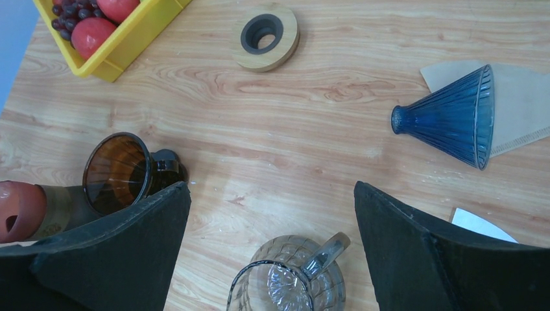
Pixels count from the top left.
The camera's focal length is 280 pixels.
[request] By how much, and which way, is the blue ribbed cone off to the side of the gripper in inches?
[reply] Right: 6.4 in.
[request] How far must you still advance to be level with the blue ribbed cone in inches?
[reply] 3.9 in.
